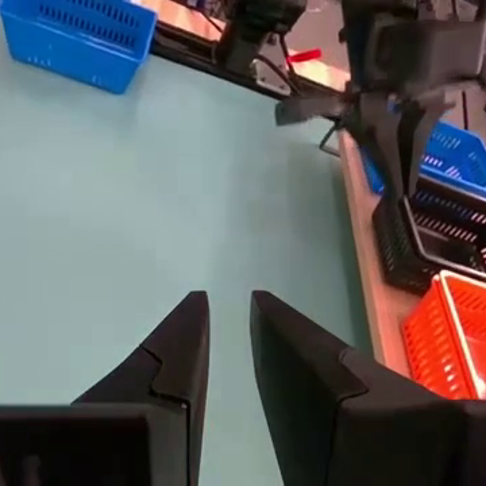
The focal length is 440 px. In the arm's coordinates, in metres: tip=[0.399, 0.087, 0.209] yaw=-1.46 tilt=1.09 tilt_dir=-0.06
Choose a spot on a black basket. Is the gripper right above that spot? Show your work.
Black basket: at (444, 230)
Spot straight below the gripper: below the image
Offset right in the image ≈ 0.308 m
Offset up in the image ≈ 0.247 m
Image right, in the arm's axes = (cos(yaw), sin(yaw)) = (cos(-1.46), sin(-1.46)) = (0.111, -0.994)
Image up, in the arm's axes = (-sin(yaw), cos(yaw)) = (0.994, 0.111)
Move = offset right · image right + offset up · image up = 0.308 · (0.111, -0.994) + 0.247 · (0.994, 0.111) = (0.280, -0.279) m
Target = tip + move = (0.399, 0.087) + (0.280, -0.279) = (0.679, -0.192) m
Length of the move = √(0.280² + (-0.279)²) = 0.395 m
Lined up (within 0.02 m)? 0.395 ≥ 0.02, so no
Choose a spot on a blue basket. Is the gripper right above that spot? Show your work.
Blue basket: at (99, 49)
Spot straight below the gripper: below the image
Offset right in the image ≈ -0.072 m
Offset up in the image ≈ 0.378 m
Image right, in the arm's axes = (cos(yaw), sin(yaw)) = (cos(-1.46), sin(-1.46)) = (0.111, -0.994)
Image up, in the arm's axes = (-sin(yaw), cos(yaw)) = (0.994, 0.111)
Move = offset right · image right + offset up · image up = -0.072 · (0.111, -0.994) + 0.378 · (0.994, 0.111) = (0.368, 0.114) m
Target = tip + move = (0.399, 0.087) + (0.368, 0.114) = (0.767, 0.201) m
Length of the move = √(0.368² + 0.114²) = 0.385 m
Lined up (within 0.02 m)? 0.385 ≥ 0.02, so no
